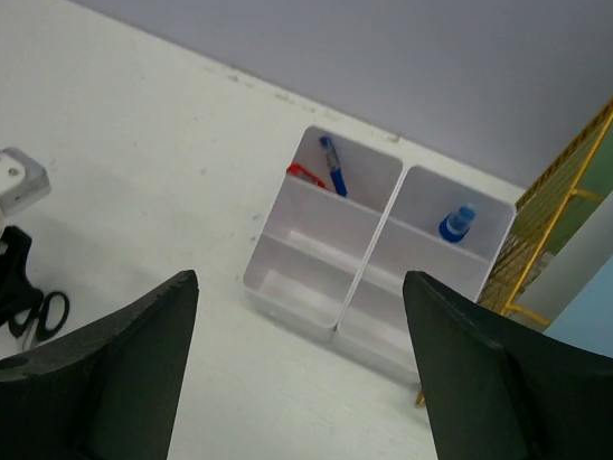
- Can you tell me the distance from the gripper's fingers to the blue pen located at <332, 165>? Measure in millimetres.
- 268 millimetres.
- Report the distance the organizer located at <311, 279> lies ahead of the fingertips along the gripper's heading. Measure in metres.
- 0.160 metres.
